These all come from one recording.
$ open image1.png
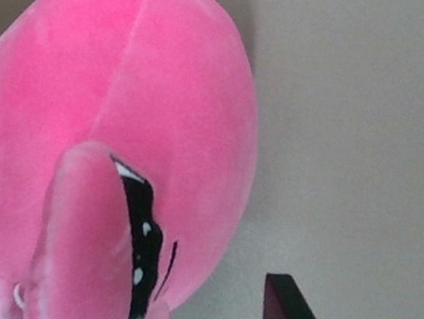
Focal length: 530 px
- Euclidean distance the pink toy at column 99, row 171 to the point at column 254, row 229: 20.1 cm
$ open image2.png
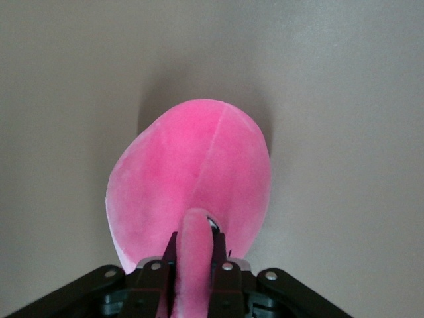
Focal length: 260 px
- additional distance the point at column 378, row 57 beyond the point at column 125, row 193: 4.3 cm
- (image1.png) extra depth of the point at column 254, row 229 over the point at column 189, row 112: 14.8 cm
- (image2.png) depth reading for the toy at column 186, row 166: 17.3 cm
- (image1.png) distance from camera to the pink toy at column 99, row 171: 13.2 cm
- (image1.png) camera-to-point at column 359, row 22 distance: 27.3 cm
